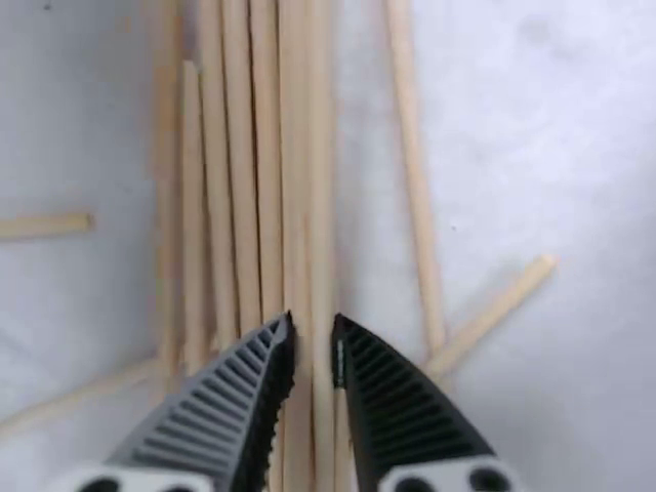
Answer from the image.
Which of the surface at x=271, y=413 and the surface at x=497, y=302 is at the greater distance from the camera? The surface at x=497, y=302.
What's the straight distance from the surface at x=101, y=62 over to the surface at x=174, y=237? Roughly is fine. Roughly 0.05 metres.
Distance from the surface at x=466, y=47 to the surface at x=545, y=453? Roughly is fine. Roughly 0.12 metres.
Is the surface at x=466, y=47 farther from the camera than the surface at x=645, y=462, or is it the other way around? The surface at x=645, y=462.
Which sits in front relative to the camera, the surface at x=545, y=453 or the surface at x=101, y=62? The surface at x=101, y=62.
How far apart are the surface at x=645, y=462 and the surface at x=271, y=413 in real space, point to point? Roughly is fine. Roughly 0.12 metres.
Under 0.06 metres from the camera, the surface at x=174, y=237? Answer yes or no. No.
